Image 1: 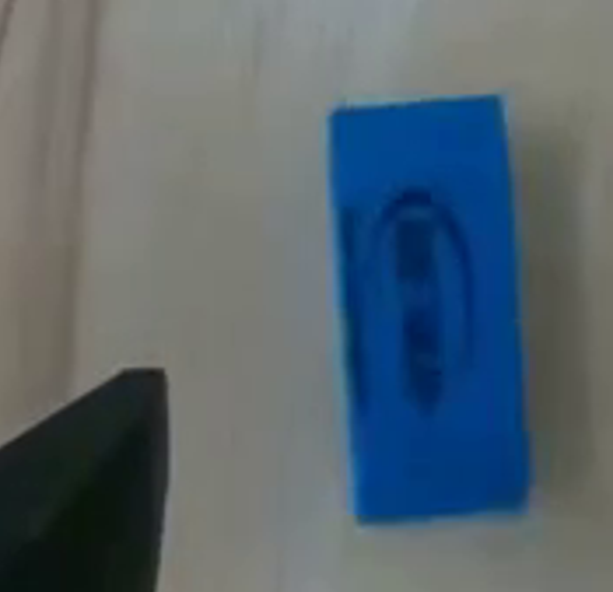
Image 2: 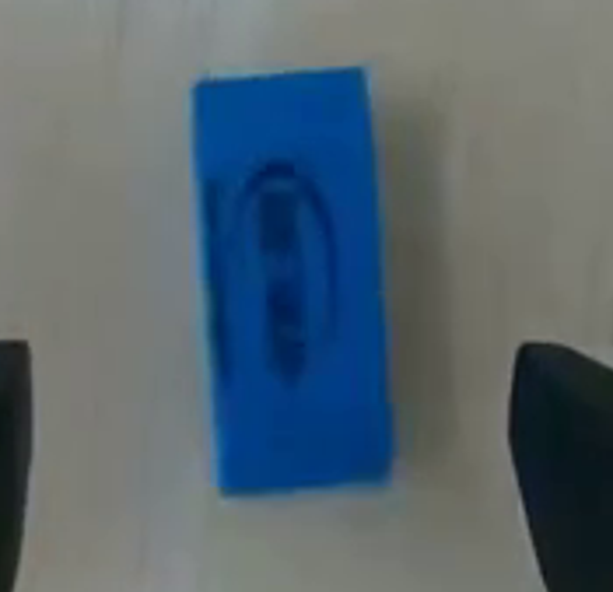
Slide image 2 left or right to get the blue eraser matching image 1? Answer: right
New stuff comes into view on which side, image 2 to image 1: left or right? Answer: left
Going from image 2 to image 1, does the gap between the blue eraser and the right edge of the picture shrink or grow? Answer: shrink
